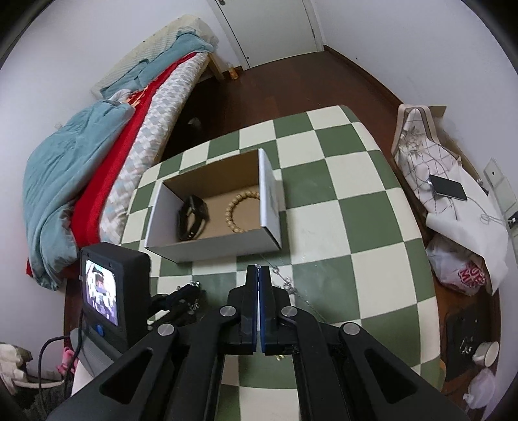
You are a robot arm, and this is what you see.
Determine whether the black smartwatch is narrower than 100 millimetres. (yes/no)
yes
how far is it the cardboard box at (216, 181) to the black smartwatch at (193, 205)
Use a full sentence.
The cardboard box at (216, 181) and the black smartwatch at (193, 205) sit about 53 millimetres from each other.
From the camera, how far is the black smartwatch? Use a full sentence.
From the lens, the black smartwatch is about 305 millimetres away.
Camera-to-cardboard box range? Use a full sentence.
The cardboard box lies at roughly 314 millimetres from the camera.
